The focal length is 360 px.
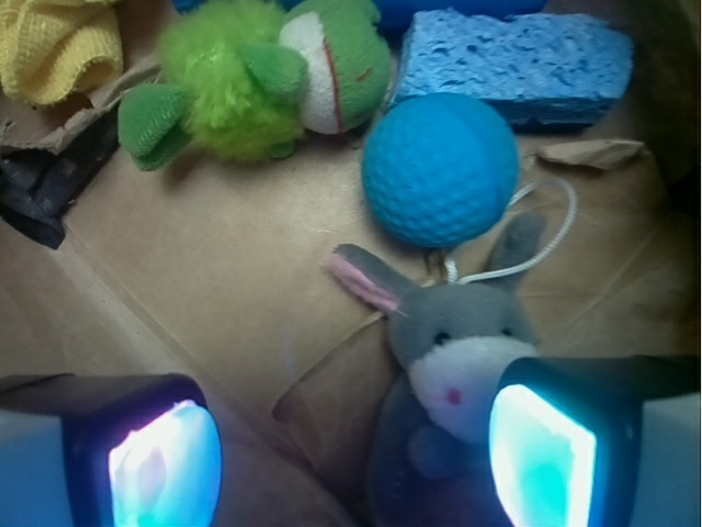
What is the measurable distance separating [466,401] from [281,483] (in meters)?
0.075

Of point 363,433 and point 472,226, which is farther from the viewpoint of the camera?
point 363,433

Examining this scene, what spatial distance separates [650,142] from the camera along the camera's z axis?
0.358 ft

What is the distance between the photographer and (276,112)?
8.8cm

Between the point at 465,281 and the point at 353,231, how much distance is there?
0.039 metres

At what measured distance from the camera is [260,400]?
125 millimetres

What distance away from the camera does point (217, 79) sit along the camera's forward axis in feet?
0.268

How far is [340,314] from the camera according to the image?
0.121m

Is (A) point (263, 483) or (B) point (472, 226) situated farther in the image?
(A) point (263, 483)

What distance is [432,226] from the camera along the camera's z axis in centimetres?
8.6

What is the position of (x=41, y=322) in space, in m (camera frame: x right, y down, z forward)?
(-0.097, 0.018, 0.113)

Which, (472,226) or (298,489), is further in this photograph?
(298,489)

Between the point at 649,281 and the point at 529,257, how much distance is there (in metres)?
0.048

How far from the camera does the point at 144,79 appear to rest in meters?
0.112

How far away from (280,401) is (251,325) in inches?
1.10

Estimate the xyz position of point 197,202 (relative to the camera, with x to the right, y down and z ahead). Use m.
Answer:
(-0.046, -0.022, 0.122)

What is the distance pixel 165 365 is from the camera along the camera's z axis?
126 mm

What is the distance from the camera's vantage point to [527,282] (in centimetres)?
11.7

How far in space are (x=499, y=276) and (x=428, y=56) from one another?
0.064 metres

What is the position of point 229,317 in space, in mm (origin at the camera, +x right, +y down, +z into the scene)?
(-36, 17, 124)

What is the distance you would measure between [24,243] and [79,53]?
0.070m
